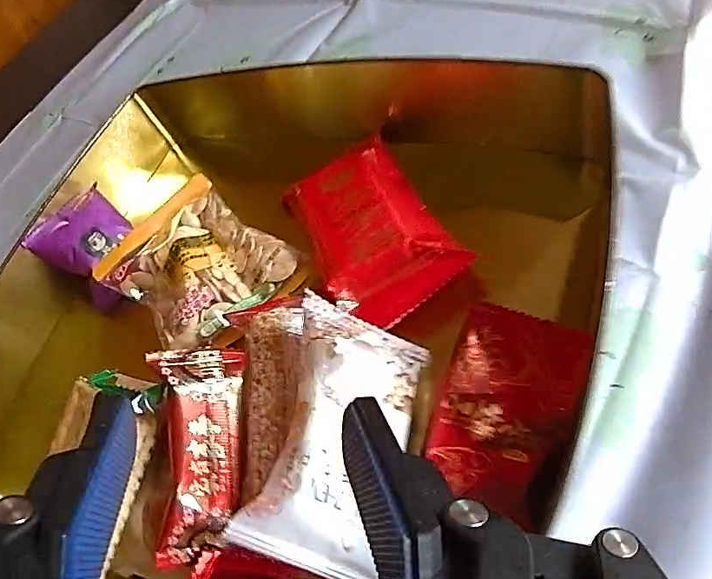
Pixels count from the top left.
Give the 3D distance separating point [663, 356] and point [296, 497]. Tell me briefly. I'd say 14.2 centimeters.
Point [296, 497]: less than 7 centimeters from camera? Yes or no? No
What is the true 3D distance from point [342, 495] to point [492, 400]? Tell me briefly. 5.5 centimeters or so.
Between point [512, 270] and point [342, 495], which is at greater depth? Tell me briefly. Looks like point [512, 270].
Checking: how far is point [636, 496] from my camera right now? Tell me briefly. 15.7 centimeters, roughly.
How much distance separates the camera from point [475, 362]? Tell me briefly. The depth is 17.2 centimeters.
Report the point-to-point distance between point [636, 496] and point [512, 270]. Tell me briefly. Somewhere around 10.2 centimeters.
